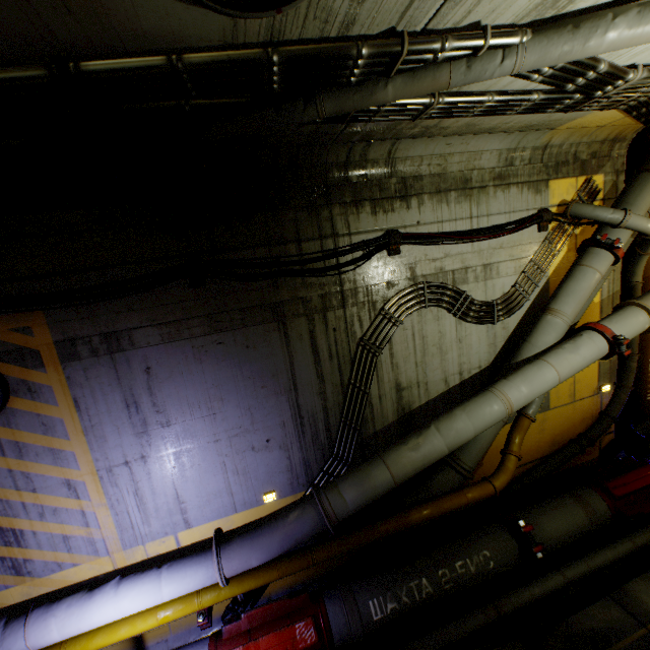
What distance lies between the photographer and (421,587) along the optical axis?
16.2ft

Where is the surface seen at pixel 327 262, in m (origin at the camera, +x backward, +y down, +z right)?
(-4.95, -0.95, 0.04)

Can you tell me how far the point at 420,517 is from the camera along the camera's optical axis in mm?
4867

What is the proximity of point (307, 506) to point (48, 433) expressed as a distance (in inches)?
140

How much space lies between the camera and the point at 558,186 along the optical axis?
5.89 m

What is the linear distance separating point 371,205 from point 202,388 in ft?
12.2

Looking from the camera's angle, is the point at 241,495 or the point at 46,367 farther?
the point at 241,495

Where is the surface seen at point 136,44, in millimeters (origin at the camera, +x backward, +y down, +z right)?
(-1977, -1708, -1146)

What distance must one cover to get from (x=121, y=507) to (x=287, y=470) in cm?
244

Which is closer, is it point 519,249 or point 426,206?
point 426,206

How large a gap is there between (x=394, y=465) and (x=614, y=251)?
512cm

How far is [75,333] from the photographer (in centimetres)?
420

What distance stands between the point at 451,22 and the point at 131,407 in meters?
5.32

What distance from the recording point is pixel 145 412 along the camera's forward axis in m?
4.59

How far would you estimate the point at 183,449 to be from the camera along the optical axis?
4.82 meters

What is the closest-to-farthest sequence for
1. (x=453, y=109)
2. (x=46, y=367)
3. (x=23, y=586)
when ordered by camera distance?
1. (x=453, y=109)
2. (x=46, y=367)
3. (x=23, y=586)

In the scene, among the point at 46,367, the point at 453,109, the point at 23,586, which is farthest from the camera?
the point at 23,586

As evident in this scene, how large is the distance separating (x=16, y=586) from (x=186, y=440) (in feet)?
9.66

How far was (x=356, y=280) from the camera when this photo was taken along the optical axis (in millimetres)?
5133

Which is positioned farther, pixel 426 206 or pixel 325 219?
pixel 426 206

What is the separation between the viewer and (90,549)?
4688 mm

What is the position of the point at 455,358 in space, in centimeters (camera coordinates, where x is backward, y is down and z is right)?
(-588, 60, 236)

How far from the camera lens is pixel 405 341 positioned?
5547 mm
